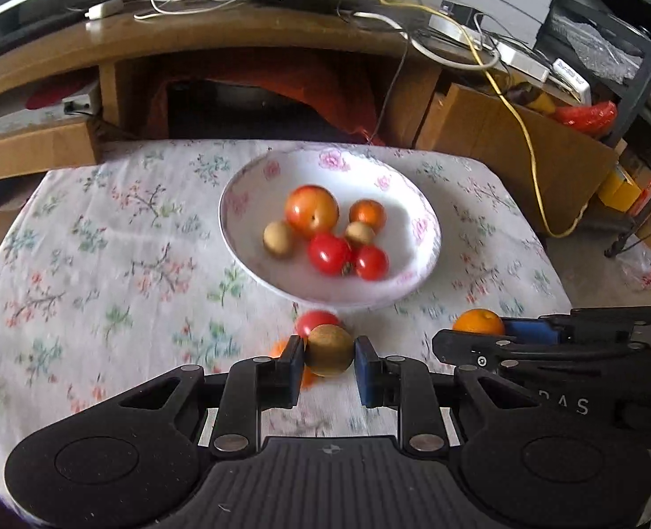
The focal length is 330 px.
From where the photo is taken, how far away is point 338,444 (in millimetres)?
60

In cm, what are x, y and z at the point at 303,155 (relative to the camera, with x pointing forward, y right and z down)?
(31.6, -2.2, -10.8)

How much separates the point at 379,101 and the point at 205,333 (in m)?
0.515

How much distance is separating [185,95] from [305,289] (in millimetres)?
321

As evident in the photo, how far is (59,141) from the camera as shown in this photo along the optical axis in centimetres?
26.0

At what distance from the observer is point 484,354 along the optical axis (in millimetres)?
149

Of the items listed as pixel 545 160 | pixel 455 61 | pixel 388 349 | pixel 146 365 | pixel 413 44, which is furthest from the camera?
pixel 545 160

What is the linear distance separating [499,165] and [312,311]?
390mm

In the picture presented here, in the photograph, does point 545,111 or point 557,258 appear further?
point 557,258

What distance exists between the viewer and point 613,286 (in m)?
0.774

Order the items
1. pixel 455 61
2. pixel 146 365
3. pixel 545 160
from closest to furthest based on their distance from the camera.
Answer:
1. pixel 146 365
2. pixel 455 61
3. pixel 545 160

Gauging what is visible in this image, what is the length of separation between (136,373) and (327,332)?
0.140 metres

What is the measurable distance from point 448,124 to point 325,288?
0.290m

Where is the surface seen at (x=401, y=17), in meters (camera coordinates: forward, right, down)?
(0.323, 0.093, -0.310)

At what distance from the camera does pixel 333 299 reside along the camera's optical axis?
239 millimetres

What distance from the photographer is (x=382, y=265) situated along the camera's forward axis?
249 millimetres

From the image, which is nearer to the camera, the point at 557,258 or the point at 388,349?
the point at 388,349

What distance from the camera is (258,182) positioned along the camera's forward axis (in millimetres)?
292

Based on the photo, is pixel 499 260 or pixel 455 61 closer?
pixel 499 260

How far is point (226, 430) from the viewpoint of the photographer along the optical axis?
0.065m

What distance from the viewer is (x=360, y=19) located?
33.7 cm

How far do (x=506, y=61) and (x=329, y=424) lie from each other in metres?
0.634

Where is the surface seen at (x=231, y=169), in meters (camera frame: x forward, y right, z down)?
(0.334, -0.100, -0.101)
